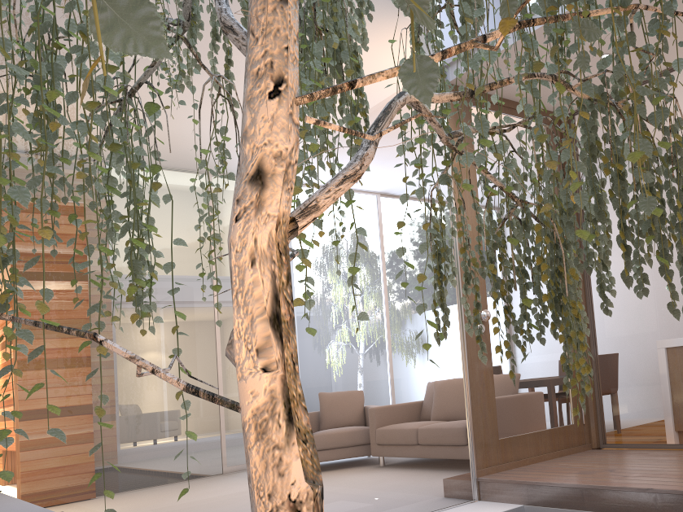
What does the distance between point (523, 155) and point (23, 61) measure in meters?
1.11

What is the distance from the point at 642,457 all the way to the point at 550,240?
2.79 m

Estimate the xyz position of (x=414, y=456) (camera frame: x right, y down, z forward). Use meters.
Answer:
(0.41, 1.11, 3.77)

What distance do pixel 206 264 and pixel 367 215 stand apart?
3.06ft

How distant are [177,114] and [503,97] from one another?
7.08 ft

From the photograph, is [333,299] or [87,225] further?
[333,299]

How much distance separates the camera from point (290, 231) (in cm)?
105

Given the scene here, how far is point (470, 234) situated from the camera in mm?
4273

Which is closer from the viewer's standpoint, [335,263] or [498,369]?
[335,263]

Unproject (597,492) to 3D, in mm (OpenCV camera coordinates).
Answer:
(1264, 1177, 3147)

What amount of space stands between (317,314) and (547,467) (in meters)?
1.70

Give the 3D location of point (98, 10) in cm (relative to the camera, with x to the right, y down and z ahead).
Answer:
(-15, -15, 50)

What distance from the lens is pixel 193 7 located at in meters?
2.07

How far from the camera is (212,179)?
139 inches

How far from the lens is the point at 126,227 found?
5.40 ft

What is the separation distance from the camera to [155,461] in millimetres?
3146

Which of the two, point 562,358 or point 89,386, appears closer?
point 562,358

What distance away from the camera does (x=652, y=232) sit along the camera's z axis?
4.05 feet

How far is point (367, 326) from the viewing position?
149 inches

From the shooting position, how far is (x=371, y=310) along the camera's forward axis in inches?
150

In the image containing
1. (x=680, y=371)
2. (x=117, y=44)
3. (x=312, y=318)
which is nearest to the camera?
(x=117, y=44)

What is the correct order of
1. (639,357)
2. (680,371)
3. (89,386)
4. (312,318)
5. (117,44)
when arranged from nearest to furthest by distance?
1. (117,44)
2. (89,386)
3. (312,318)
4. (680,371)
5. (639,357)

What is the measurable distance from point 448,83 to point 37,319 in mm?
2091
